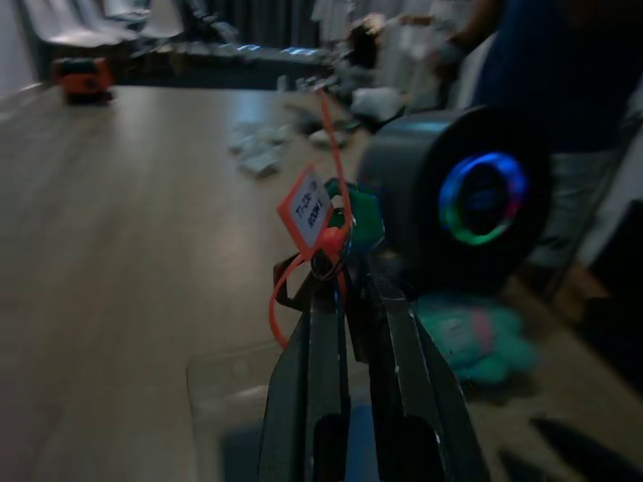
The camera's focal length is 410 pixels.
Prompt: Is the keys at [324, 216] in excess of 50 mm from the lens? True or false?
Response: true

Prompt: Is the surface at [98, 259] in excess of 200 mm from the lens? True or false?
Response: true

Prompt: Is the surface at [106, 348] in excess of 430 mm from the lens? True or false?
Response: false

Prompt: Is the surface at [191, 266] in excess of 300 mm from the lens? True or false?
Response: true

